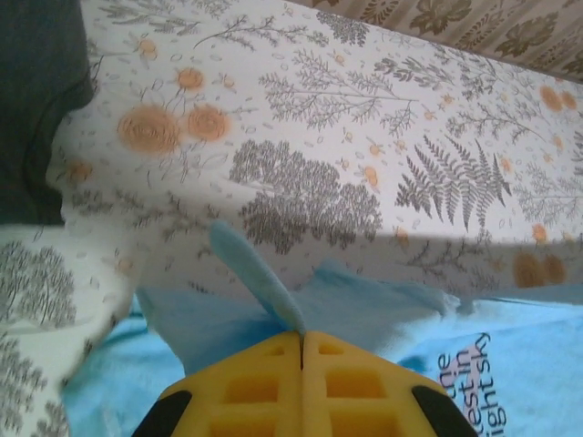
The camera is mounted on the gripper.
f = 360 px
Depth reading at the spot at pixel x=387, y=296?
24.2 cm
Give me the depth of the spot at pixel x=520, y=362.
30.8 cm
Compute the depth of the spot at pixel x=369, y=219 in camera coordinates.
29.4 cm
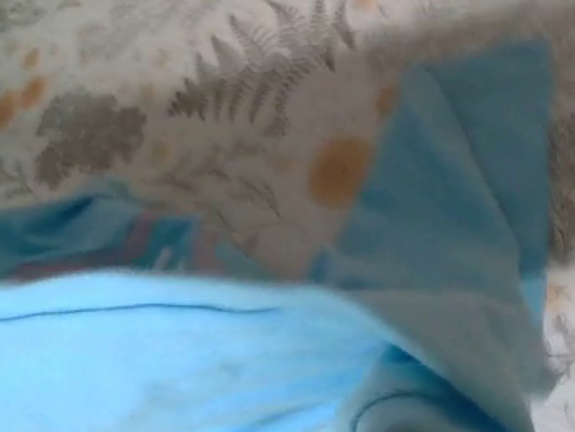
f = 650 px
Depth reading at the spot at pixel x=402, y=149?
36.7 cm
Give me the depth of the spot at pixel x=384, y=15.
41.6 cm
Compute the depth of the spot at pixel x=540, y=189 in camera coordinates.
32.2 cm
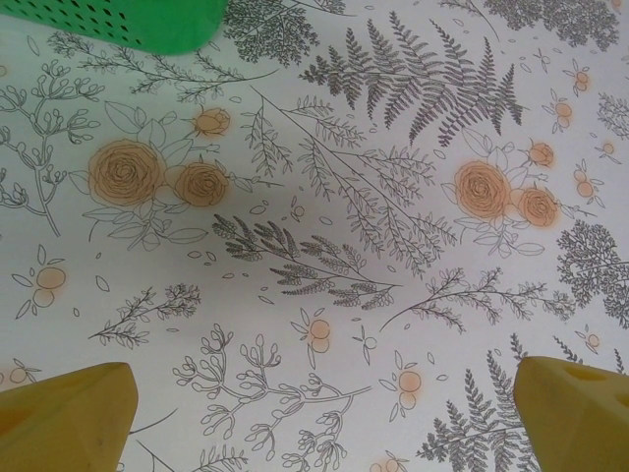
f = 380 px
Depth reading at the spot at pixel x=578, y=379?
7.6 cm
Give me the depth of the spot at pixel x=573, y=352.
23.3 cm
Compute the depth of the spot at pixel x=110, y=246 in camera coordinates.
19.9 cm
